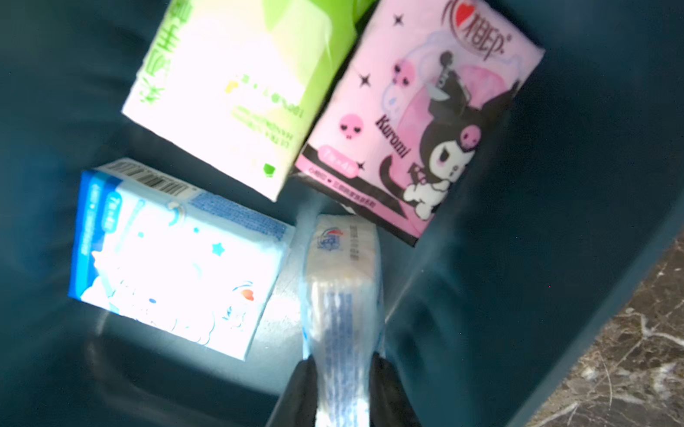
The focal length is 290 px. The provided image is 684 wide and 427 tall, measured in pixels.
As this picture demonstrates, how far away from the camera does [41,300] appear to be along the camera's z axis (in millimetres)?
112

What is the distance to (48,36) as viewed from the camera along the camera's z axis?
0.223ft

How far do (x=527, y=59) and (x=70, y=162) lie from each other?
146 millimetres

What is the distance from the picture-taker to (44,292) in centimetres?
11.1

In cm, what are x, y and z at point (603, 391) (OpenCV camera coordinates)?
(15.2, 9.6, 17.4)

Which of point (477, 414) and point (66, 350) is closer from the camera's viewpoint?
point (477, 414)

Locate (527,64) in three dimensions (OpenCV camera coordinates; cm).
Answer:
(5.6, -4.2, 8.8)

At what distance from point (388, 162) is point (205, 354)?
0.13 m

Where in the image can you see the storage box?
[603, 162]

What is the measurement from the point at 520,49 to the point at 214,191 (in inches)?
4.77

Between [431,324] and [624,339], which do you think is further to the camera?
[624,339]

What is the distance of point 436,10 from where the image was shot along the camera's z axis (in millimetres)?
80

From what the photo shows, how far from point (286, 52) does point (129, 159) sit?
3.09 inches

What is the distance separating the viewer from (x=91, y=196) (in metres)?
0.10

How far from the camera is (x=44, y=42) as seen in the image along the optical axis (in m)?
0.07

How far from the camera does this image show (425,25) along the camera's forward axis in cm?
8.1

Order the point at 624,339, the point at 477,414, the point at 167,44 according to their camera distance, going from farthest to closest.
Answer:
the point at 624,339
the point at 477,414
the point at 167,44

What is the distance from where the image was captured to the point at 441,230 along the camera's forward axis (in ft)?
0.44
